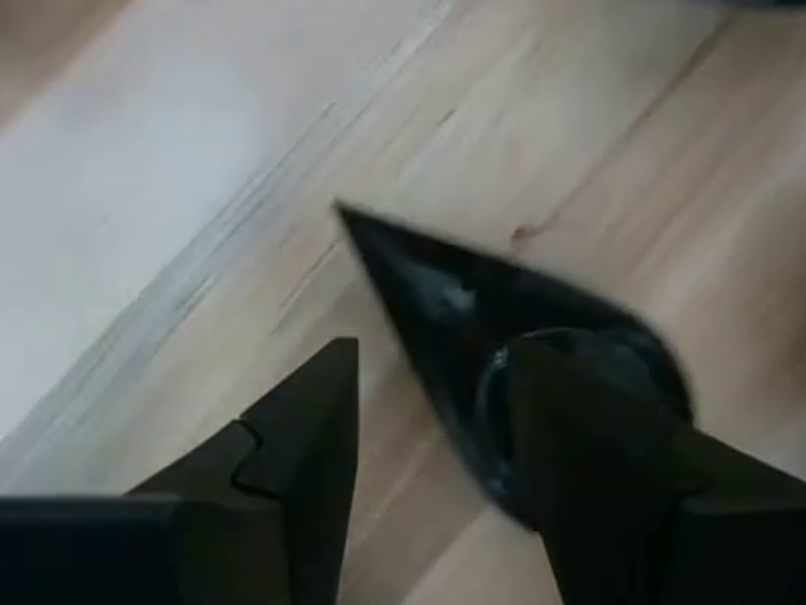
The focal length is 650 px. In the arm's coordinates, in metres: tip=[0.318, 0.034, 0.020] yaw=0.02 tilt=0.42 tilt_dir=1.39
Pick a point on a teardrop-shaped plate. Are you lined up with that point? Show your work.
Teardrop-shaped plate: at (468, 303)
Going straight down, the gripper lands at: (428, 365)
Gap right in the picture: about 0.007 m
Gap up in the picture: about 0.012 m
Picture right, in the arm's axes = (cos(yaw), sin(yaw)) = (cos(0.02), sin(0.02)) = (1.000, 0.020)
Picture up, in the arm's axes = (-sin(yaw), cos(yaw)) = (-0.020, 1.000)
Move = gap right * picture right + gap up * picture up = 0.007 * (1.000, 0.020) + 0.012 * (-0.020, 1.000) = (0.007, 0.012) m
New position = tip + move = (0.318, 0.034) + (0.007, 0.012) = (0.325, 0.046) m
Distance to move = sqrt(0.007^2 + 0.012^2) = 0.014 m
Lined up (within 0.02 m)? 0.014 < 0.02, so yes
